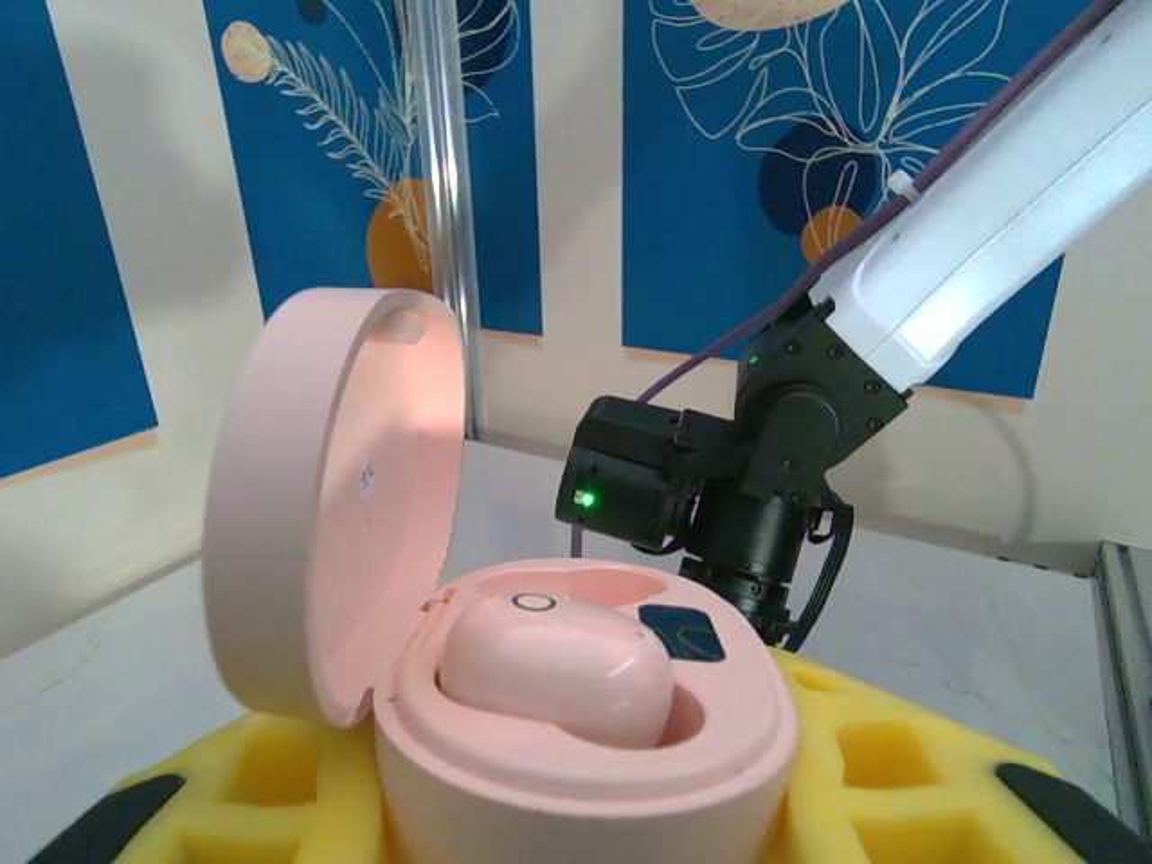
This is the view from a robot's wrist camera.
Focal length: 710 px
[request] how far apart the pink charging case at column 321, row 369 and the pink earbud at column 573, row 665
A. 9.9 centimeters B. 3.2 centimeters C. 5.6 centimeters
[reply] B
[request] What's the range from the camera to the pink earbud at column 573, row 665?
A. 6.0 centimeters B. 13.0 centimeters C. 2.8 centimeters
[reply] A
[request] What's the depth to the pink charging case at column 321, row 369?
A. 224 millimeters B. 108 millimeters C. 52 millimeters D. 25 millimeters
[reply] C
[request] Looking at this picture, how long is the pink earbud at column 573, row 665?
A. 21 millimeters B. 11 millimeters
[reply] A
